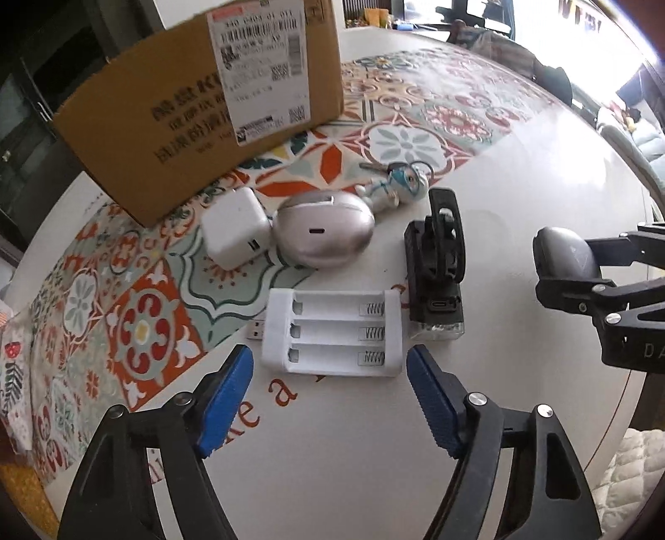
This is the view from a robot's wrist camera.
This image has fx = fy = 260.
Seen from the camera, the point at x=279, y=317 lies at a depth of 0.14 meters.
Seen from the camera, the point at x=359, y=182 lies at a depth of 0.19 meters.
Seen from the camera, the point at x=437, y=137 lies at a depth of 0.21 meters.
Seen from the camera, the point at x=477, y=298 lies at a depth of 0.14 meters.
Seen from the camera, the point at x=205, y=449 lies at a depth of 0.06 meters.
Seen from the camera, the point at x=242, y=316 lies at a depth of 0.15 meters.
